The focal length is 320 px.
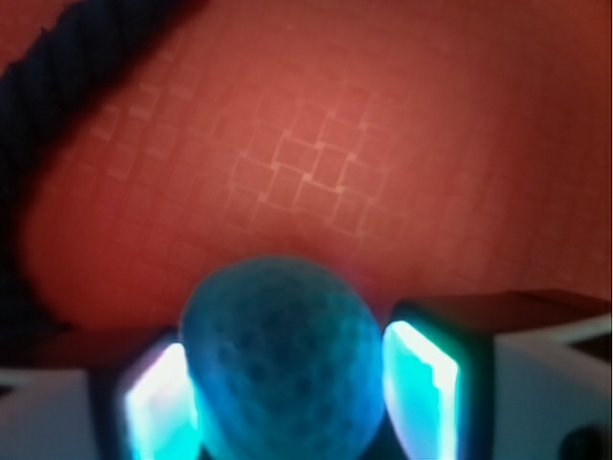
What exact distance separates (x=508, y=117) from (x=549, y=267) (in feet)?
0.131

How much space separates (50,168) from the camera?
76 mm

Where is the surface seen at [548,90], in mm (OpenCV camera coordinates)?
(67, -38, 76)

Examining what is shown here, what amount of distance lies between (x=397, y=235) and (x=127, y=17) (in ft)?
0.262

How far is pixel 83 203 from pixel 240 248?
41mm

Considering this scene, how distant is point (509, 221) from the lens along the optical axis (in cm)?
7.7

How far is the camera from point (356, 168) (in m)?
0.076

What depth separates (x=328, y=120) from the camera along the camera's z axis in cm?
7.6

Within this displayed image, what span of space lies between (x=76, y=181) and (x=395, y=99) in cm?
8.2

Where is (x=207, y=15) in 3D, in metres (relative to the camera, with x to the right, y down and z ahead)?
(-0.021, -0.055, 0.075)

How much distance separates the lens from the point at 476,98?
0.076m

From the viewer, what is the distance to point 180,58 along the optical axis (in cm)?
7.6

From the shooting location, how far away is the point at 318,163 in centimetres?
7.6

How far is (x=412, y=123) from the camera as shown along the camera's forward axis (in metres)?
0.076
